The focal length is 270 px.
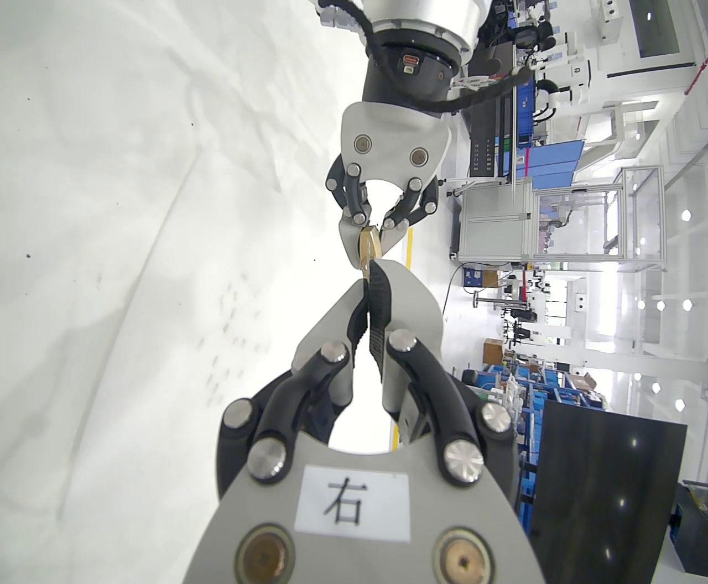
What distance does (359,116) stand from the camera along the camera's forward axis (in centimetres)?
17.8

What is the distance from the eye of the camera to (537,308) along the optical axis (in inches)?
241.81

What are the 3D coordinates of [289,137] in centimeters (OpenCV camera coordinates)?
(-7.1, -15.7, 28.0)

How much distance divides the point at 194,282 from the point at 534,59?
14.464 ft

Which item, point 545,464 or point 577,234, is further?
point 577,234

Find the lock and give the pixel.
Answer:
(369,244)

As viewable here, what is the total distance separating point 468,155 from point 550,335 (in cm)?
493.1

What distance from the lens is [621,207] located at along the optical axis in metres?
2.301

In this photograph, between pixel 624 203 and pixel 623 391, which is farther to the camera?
pixel 623 391

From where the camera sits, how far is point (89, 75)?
0.151 metres

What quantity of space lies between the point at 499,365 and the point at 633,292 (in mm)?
3396

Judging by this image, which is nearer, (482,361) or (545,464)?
(545,464)

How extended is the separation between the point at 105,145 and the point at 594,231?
141.09 inches

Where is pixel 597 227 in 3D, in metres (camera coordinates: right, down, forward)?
(2.484, -0.563, 2.556)

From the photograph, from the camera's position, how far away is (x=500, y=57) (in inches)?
110.29

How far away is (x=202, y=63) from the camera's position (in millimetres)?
207

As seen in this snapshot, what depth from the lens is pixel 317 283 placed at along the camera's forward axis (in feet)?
1.071

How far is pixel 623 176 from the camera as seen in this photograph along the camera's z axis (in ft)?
7.321
